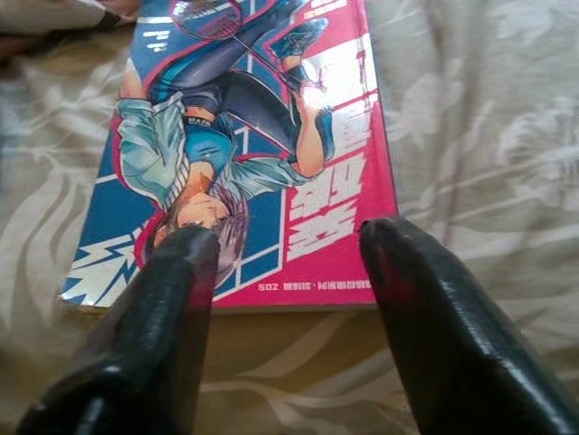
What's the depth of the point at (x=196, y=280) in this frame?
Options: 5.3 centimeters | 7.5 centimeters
7.5 centimeters
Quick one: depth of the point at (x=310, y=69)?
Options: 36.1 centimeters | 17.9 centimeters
17.9 centimeters
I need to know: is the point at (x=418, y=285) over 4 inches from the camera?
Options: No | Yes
No
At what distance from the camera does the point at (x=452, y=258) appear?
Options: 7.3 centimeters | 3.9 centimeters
7.3 centimeters
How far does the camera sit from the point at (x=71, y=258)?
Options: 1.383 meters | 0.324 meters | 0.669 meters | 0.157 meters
0.157 meters
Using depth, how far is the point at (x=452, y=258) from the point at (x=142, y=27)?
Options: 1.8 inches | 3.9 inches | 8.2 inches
8.2 inches
